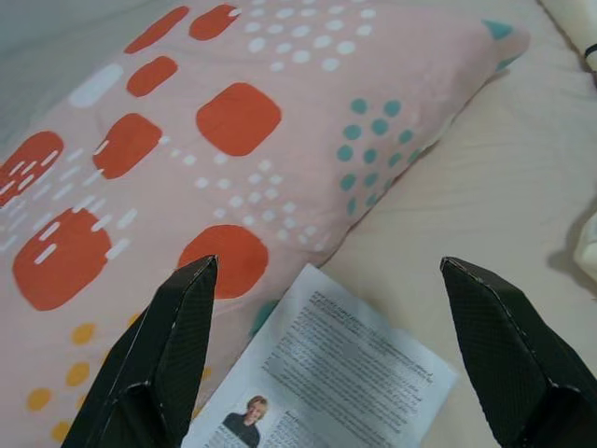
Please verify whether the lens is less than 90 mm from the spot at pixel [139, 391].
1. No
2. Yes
2.
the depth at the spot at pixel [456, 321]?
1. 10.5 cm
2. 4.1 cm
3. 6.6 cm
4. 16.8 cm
1.
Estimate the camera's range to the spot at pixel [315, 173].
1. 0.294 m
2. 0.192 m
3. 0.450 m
1.
